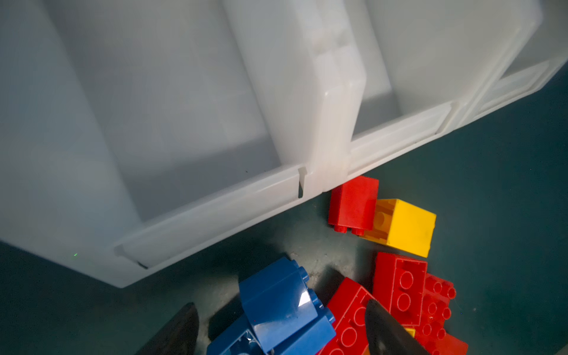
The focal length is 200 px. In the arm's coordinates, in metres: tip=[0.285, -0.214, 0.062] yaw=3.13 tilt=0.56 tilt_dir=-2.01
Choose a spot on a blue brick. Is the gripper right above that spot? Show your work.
Blue brick: pixel (277, 310)
Going straight down, the gripper lands at: (264, 275)
Error right in the picture ~ 0.006 m
Error up in the picture ~ -0.016 m
Picture right, in the arm's axes = (cos(yaw), sin(yaw)) = (cos(3.13), sin(3.13)) = (-1.000, 0.012)
Picture up, in the arm's axes = (-sin(yaw), cos(yaw)) = (-0.012, -1.000)
Move = error right * picture right + error up * picture up = 0.006 * (-1.000, 0.012) + (-0.016) * (-0.012, -1.000) = (-0.006, 0.016) m
Target = tip + move = (0.285, -0.214) + (-0.006, 0.016) = (0.279, -0.198) m
Distance to move = sqrt((-0.006)**2 + 0.016**2) = 0.017 m
Lined up (within 0.02 m)? 0.017 < 0.02, so yes
